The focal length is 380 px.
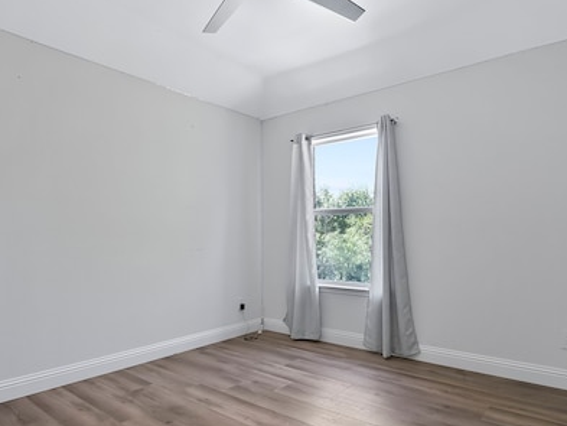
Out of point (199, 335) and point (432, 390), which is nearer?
point (432, 390)

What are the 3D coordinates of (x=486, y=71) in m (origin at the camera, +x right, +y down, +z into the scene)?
(1.62, -1.11, 3.02)

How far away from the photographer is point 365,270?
376cm

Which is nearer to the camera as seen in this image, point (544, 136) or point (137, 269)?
point (544, 136)

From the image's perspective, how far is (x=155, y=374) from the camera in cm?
295

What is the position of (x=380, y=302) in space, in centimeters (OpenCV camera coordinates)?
(89, 83, 340)

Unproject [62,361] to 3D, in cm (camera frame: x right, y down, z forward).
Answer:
(-164, 111, 276)

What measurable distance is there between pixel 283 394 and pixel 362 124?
2.53m

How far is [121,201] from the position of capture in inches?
126

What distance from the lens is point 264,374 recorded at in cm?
292

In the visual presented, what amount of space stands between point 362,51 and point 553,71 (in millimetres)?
1471

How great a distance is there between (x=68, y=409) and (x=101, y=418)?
296 millimetres

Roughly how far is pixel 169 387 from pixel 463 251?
2.53 m

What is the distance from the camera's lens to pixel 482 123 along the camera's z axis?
303 centimetres

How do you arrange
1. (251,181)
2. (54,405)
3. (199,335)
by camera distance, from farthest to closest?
1. (251,181)
2. (199,335)
3. (54,405)

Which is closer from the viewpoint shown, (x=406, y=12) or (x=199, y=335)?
(x=406, y=12)

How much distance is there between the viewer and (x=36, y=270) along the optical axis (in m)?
2.70

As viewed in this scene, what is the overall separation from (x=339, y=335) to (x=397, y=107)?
7.46 feet

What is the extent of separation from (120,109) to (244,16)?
1.28m

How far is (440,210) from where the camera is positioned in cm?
319

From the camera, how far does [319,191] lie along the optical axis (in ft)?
13.6

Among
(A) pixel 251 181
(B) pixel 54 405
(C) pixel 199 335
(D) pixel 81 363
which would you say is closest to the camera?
(B) pixel 54 405

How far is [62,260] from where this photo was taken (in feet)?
9.29
